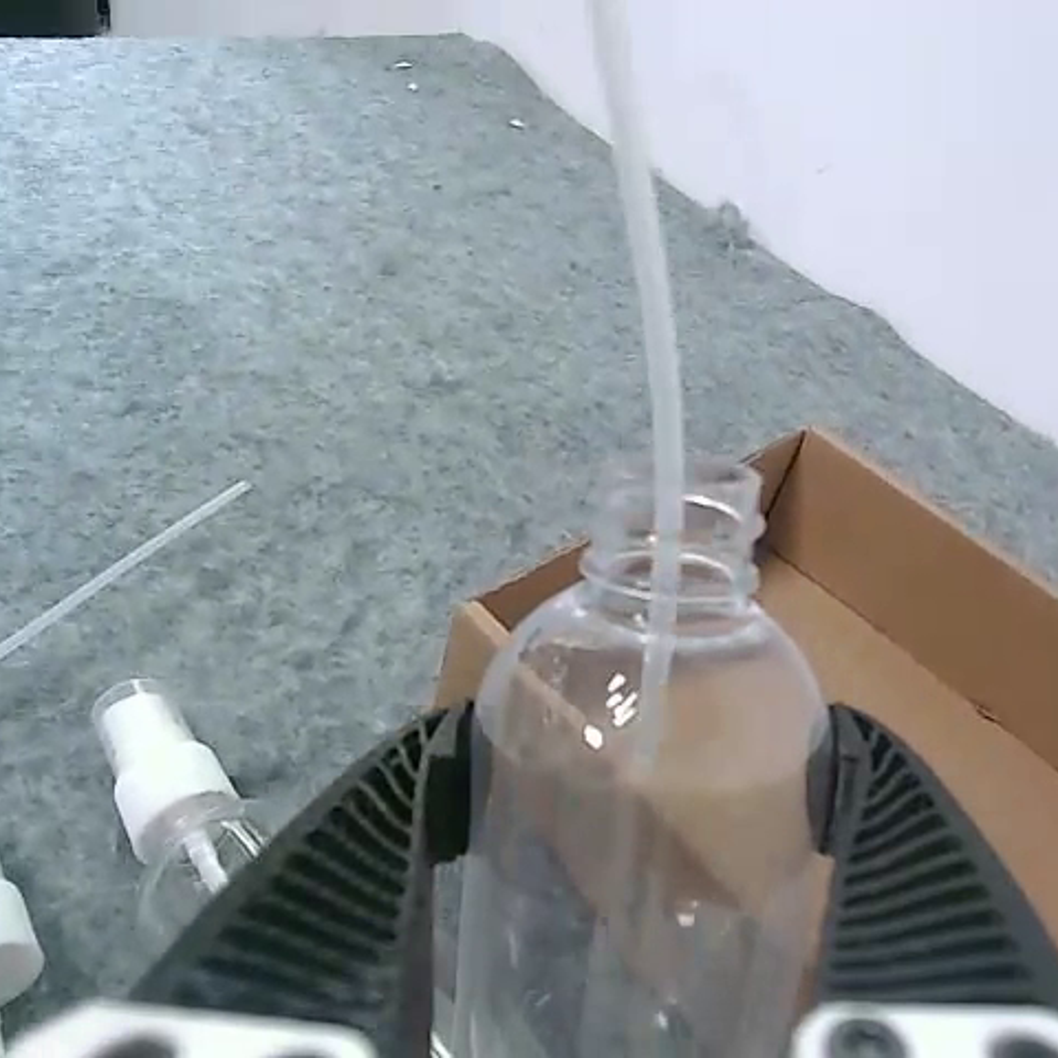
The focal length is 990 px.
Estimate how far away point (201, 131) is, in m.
0.440
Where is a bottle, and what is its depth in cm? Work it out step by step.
Location: (646, 882)
Opposite edges: (472, 752), (808, 772)
Size in pixels = √((808 - 472)² + (772 - 752)²) = 337 px
Real size ≈ 4.1 cm
Depth = focal length × real size / size in pixels = 990 × 4.1 / 337 = 12.0 cm
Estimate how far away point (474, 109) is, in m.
0.528
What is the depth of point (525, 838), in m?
0.118
